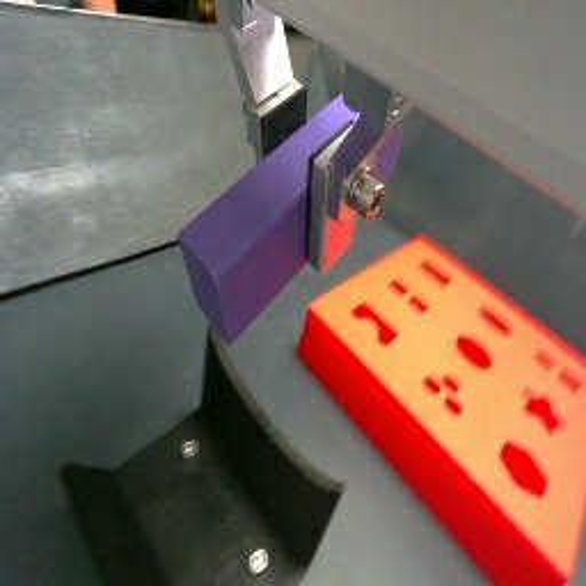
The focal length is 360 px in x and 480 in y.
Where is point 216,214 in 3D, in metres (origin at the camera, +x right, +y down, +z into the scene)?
(-0.023, -0.020, 0.119)

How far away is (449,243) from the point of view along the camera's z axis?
0.540 m

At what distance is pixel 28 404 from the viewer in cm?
25.9

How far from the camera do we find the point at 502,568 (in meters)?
0.249

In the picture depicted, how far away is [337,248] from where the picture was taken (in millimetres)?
147

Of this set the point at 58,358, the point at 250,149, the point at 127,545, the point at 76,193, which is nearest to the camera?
the point at 127,545

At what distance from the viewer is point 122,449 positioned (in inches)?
10.06

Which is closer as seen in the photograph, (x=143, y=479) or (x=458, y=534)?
(x=143, y=479)

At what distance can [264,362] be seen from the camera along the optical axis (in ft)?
1.119

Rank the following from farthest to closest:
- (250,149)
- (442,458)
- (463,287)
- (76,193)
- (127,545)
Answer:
(250,149)
(463,287)
(76,193)
(442,458)
(127,545)

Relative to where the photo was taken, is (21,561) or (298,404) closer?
(21,561)

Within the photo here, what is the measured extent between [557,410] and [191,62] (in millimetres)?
501

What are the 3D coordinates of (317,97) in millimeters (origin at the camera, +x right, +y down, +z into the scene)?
(54, -258, 626)

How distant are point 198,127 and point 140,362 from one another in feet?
0.832

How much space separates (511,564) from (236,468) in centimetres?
19.7

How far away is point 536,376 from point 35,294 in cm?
47.8

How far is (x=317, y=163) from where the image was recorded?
0.117m

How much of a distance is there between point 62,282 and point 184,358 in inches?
5.33

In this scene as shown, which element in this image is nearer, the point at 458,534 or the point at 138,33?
the point at 458,534

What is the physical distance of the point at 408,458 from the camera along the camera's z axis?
0.286 m

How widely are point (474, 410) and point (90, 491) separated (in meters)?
0.284

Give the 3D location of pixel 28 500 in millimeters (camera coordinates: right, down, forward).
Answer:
(-161, 97, 222)

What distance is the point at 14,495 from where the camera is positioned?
222 millimetres
